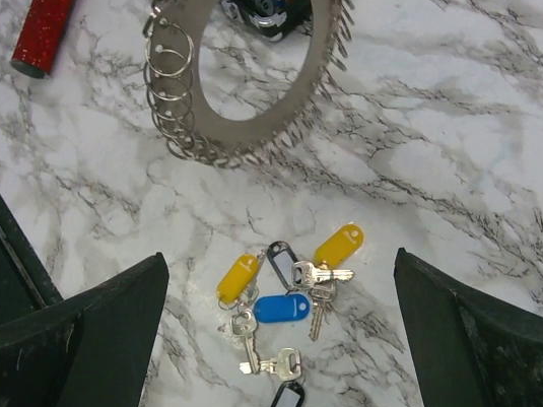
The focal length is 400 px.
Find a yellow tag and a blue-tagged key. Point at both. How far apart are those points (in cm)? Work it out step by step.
Yellow tag: at (346, 241), depth ≈ 34.2 cm
Blue-tagged key: at (278, 309), depth ≈ 33.8 cm
Difference in the image plane ≈ 8.2 cm
Depth difference = 34.2 - 33.8 = 0.4 cm
Straight-line distance = √(difference in the image plane² + depth difference²) = √(8.2² + 0.4²) = 8.2 cm
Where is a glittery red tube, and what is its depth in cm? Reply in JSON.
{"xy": [35, 53], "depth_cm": 48.1}
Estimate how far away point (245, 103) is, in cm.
41.6
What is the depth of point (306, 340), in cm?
32.9
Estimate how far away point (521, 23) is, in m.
0.367
